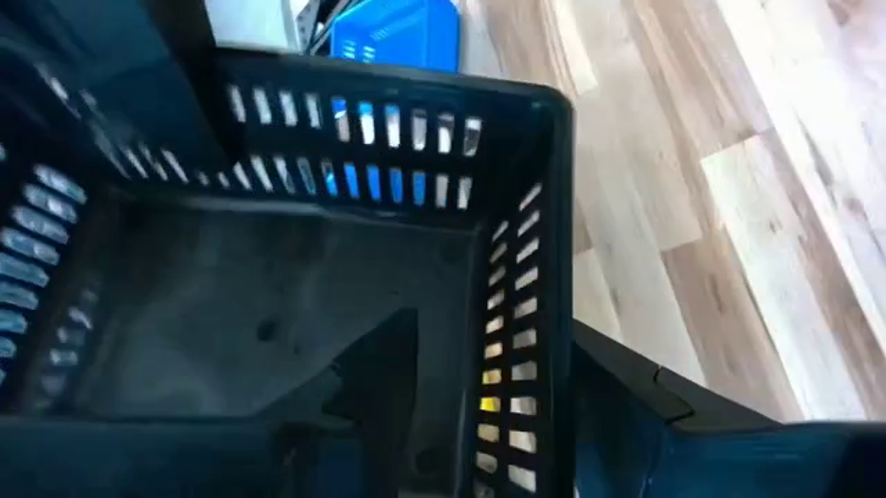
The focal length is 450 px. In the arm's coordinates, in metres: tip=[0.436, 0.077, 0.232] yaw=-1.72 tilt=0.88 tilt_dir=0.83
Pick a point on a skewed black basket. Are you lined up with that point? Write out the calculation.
Skewed black basket: pixel (380, 206)
Where the gripper would land, going straight down: (734, 309)
Gap right in the image ≈ -0.070 m
Gap up in the image ≈ 0.043 m
Image right, in the arm's axes = (cos(yaw), sin(yaw)) = (cos(-1.72), sin(-1.72)) = (-0.149, -0.989)
Image up, in the arm's axes = (-sin(yaw), cos(yaw)) = (0.989, -0.149)
Move = gap right × image right + gap up × image up = -0.070 × (-0.149, -0.989) + 0.043 × (0.989, -0.149) = (0.053, 0.063) m
Target = tip + move = (0.436, 0.077) + (0.053, 0.063) = (0.489, 0.140) m
Distance to move = √(0.053² + 0.063²) = 0.082 m
Lined up (within 0.02 m)? 0.082 ≥ 0.02, so no
